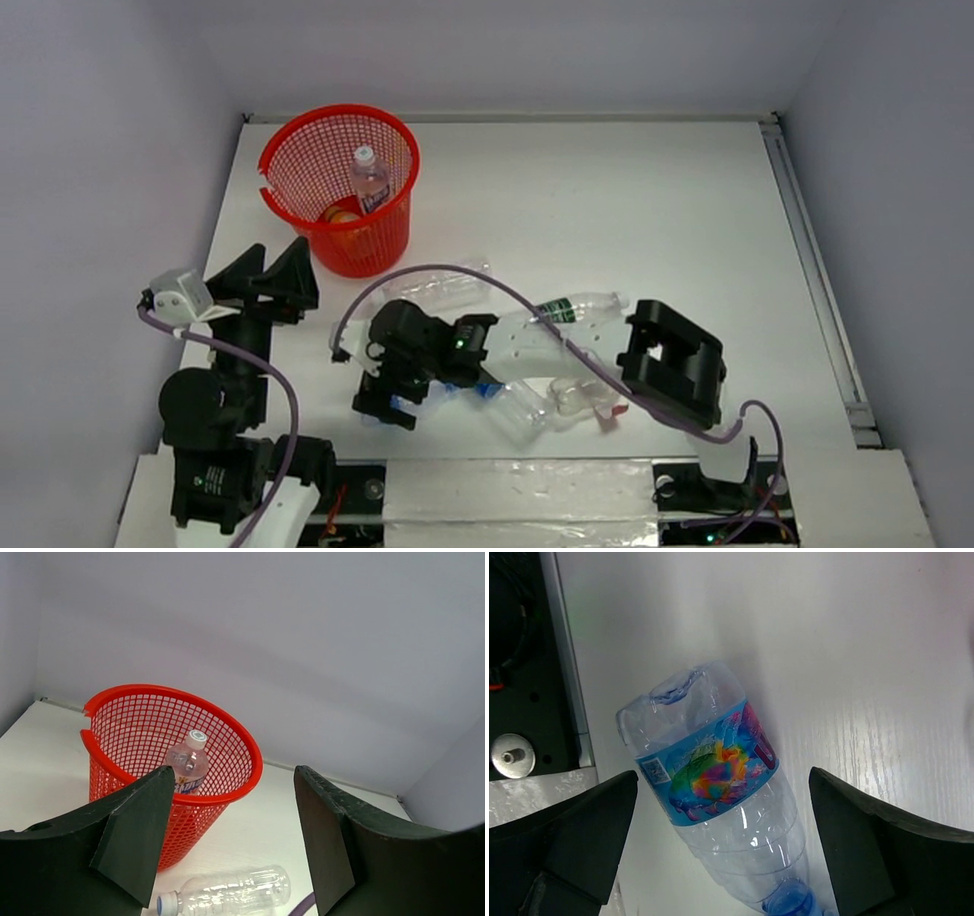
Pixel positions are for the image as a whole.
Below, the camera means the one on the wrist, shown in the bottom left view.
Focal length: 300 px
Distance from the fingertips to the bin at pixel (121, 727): 0.367 m.
